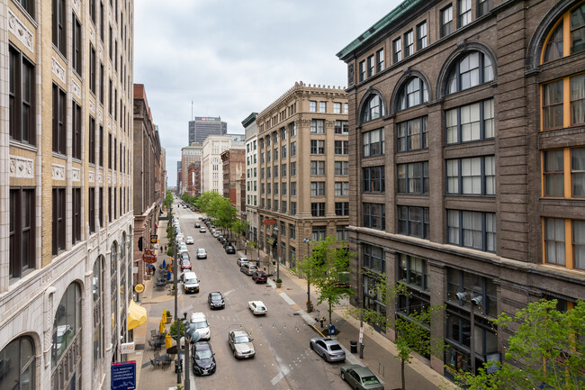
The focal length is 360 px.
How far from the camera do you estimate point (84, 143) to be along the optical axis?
49.4 ft

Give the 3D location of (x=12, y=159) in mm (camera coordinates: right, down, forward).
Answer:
(-6354, -796, 8211)

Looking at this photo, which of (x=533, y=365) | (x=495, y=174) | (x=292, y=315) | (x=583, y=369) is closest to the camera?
(x=583, y=369)

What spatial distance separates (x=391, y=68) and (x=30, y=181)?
2660cm

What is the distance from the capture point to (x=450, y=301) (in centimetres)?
2297

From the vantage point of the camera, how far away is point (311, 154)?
51656 millimetres

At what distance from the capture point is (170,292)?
4284 cm

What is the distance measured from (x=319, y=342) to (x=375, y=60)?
23812mm

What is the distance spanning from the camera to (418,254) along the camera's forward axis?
26.0 meters

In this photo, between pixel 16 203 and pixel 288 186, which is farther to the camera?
pixel 288 186

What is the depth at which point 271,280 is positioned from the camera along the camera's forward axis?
4894 centimetres

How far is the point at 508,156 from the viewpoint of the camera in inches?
727

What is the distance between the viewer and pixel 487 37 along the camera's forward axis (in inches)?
798

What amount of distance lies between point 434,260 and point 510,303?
20.8 ft

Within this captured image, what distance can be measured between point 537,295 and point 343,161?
3749 cm

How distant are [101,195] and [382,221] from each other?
21650mm

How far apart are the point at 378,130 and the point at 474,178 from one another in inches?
457

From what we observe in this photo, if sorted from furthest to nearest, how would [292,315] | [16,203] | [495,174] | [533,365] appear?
[292,315] → [495,174] → [533,365] → [16,203]

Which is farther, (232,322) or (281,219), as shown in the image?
(281,219)

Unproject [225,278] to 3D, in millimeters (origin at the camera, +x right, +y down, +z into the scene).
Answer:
(-9040, 11285, 48844)

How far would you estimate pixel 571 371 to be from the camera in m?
11.0

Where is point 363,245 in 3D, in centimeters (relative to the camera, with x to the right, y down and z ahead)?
(667, 476, 3419)

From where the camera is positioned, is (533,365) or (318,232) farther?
(318,232)
